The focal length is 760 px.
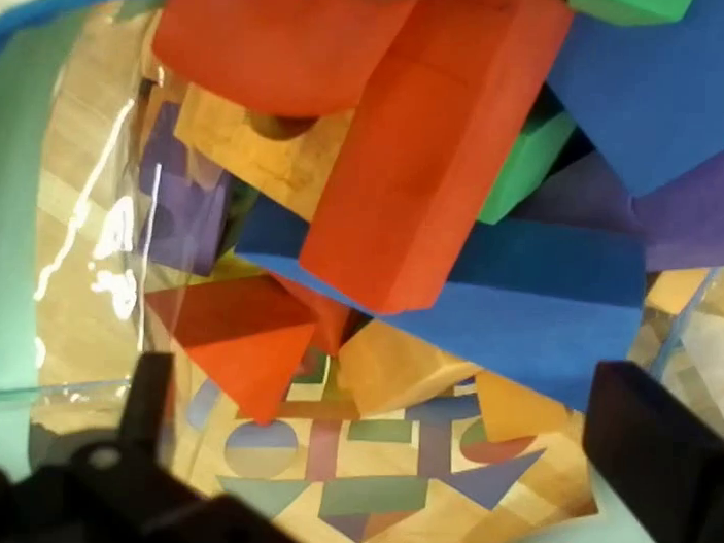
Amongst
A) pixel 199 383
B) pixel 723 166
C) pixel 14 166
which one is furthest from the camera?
pixel 199 383

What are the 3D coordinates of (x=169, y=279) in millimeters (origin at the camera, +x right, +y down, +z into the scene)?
(-84, 3, 322)

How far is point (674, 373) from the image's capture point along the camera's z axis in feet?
1.416

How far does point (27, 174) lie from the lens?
189 mm

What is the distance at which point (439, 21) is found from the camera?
21.6cm

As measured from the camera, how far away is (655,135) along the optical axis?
9.94 inches

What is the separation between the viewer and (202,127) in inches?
10.99

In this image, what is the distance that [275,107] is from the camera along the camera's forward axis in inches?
8.12

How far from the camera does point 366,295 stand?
9.34 inches

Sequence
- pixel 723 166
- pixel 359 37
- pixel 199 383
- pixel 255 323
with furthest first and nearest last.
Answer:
pixel 199 383 > pixel 255 323 > pixel 723 166 > pixel 359 37

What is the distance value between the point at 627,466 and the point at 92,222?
0.373 metres

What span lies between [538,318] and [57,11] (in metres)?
0.202

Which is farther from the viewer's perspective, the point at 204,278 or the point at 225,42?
the point at 204,278

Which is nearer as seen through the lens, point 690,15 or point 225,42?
point 225,42

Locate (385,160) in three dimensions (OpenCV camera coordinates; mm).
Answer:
(6, -33, 229)

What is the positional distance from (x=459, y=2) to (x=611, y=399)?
114 mm

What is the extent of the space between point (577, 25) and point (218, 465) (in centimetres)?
24.5

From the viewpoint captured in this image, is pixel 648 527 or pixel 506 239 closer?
pixel 648 527

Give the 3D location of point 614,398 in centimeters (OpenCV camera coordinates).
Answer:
(4.9, 2.5, 15.8)

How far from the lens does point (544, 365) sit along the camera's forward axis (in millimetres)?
294

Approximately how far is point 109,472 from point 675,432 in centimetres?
9.5

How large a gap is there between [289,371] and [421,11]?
0.605 feet

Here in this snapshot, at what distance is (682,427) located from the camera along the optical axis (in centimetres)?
13.8
